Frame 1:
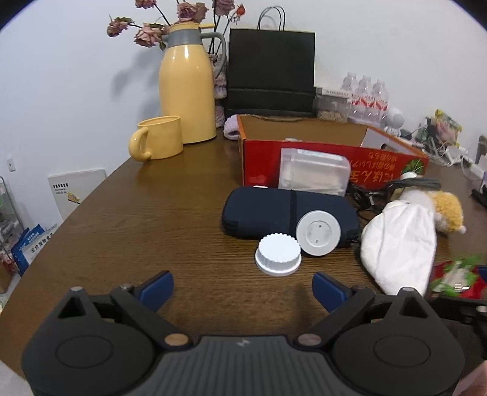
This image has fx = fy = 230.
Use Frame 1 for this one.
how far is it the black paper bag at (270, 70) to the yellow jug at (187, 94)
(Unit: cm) Around 27.1cm.
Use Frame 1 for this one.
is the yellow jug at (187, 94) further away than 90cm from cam nope
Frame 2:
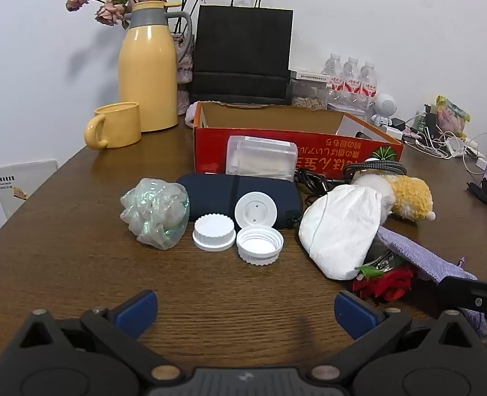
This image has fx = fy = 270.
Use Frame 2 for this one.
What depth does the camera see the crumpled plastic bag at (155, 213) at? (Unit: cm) It's 22.0cm away.
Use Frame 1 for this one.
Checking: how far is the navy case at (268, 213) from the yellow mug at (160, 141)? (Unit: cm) roughly 30.6cm
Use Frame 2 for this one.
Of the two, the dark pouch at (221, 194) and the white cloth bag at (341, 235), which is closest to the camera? It looks like the white cloth bag is nearer.
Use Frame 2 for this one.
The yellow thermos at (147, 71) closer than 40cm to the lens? nope
